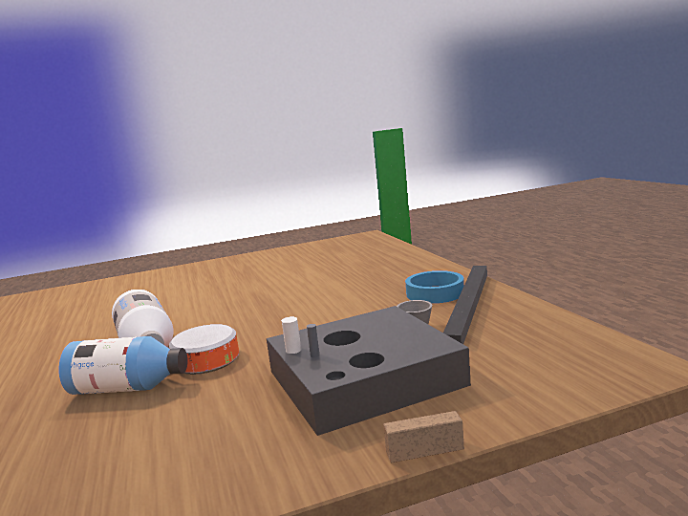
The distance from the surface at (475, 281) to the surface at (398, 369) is 36cm.
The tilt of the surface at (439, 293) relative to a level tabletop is 90°.
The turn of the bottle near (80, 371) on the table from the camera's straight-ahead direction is 84°.
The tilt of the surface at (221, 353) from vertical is 0°.
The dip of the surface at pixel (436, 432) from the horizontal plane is 90°.
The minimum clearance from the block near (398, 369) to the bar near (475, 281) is 3cm.
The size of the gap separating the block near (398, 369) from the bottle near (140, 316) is 15cm.
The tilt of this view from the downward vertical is 76°.
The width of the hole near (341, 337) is 4cm.
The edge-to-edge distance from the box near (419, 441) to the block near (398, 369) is 6cm.
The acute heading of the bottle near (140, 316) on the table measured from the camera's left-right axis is 63°.
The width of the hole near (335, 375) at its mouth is 2cm.
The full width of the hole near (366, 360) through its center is 4cm.
